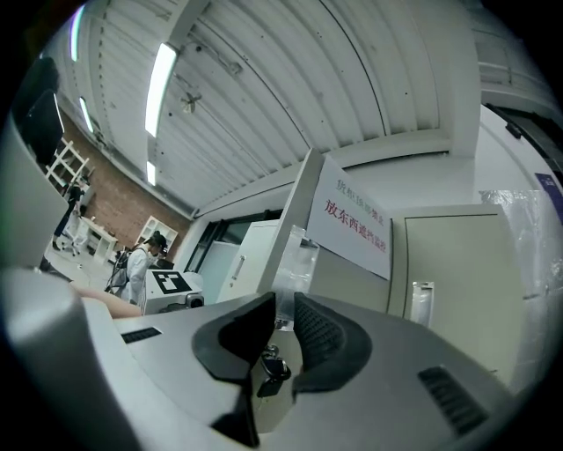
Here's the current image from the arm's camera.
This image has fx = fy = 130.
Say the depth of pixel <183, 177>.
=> It's 260.6 centimetres away.
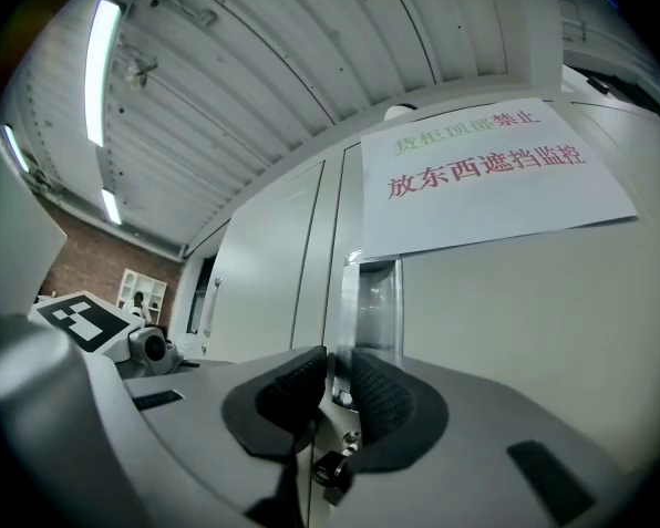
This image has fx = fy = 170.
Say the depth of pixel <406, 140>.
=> It's 13.3 centimetres away.
